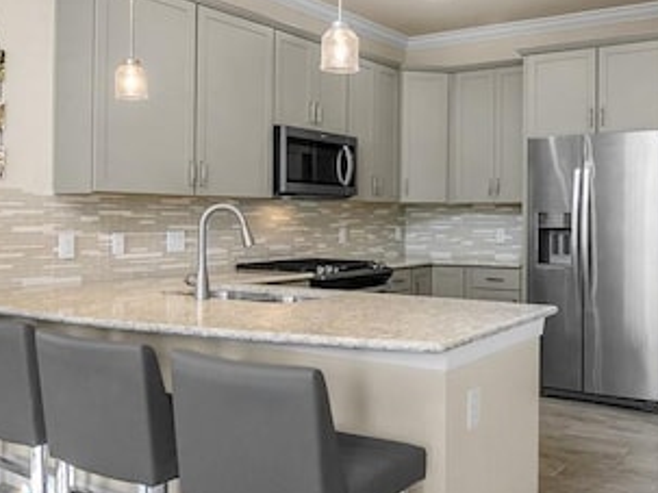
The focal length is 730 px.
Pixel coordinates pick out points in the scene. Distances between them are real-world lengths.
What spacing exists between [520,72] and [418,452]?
4109 mm

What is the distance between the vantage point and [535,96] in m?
4.95

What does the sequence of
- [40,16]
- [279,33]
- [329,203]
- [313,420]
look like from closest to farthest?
[313,420] < [40,16] < [279,33] < [329,203]

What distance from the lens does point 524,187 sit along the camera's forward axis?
16.0ft

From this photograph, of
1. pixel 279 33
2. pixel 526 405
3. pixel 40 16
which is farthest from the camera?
pixel 279 33

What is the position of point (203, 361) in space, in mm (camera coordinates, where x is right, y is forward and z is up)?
(-293, 1806, -271)

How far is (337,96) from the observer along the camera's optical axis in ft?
16.4

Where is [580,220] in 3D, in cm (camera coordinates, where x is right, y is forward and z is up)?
(163, 458, 17)

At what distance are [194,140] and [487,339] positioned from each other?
2243 mm

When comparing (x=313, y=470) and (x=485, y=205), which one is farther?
(x=485, y=205)

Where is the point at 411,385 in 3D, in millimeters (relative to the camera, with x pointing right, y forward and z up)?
(245, 2136, -402)

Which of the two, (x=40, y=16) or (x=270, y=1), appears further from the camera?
(x=270, y=1)

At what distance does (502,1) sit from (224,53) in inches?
79.2

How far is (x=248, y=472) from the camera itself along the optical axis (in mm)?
1771

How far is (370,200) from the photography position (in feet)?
18.1

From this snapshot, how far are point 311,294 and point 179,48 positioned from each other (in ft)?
5.02

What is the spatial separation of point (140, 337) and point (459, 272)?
316 centimetres

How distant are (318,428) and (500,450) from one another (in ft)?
3.16

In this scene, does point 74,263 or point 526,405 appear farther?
point 74,263

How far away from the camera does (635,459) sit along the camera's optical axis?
353cm

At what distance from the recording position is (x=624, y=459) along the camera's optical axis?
3.54 meters

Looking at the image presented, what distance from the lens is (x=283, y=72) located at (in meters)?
4.50

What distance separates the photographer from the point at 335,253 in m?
5.55
